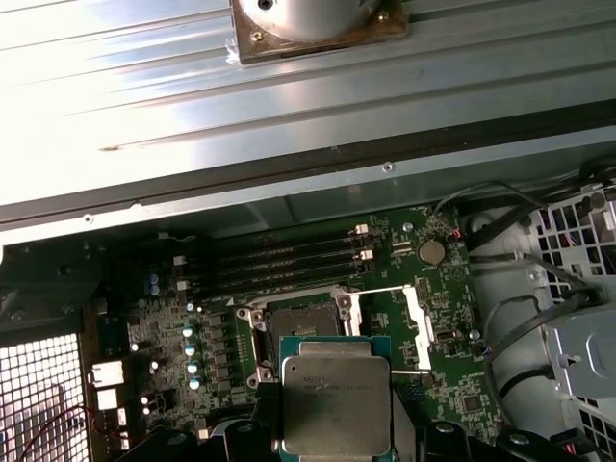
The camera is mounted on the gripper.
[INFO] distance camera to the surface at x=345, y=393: 0.15 m
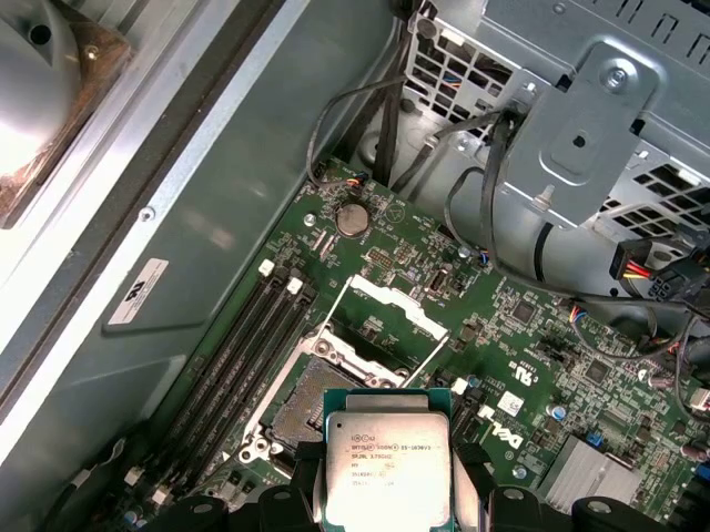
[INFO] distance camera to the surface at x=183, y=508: 0.10 m
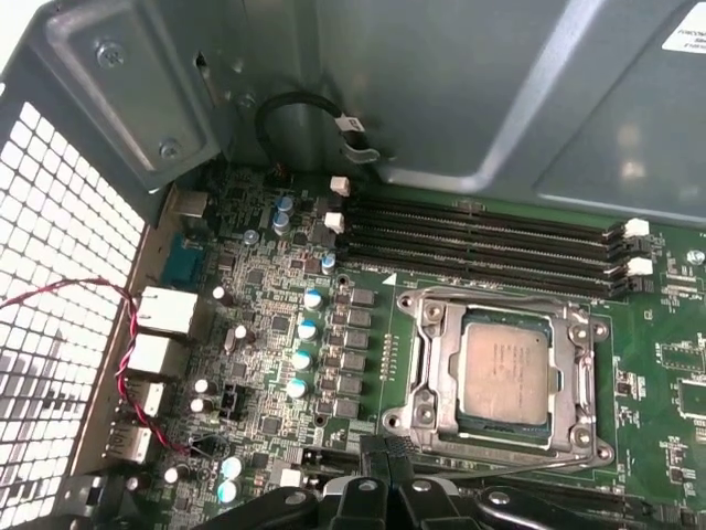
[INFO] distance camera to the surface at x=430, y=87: 0.17 m
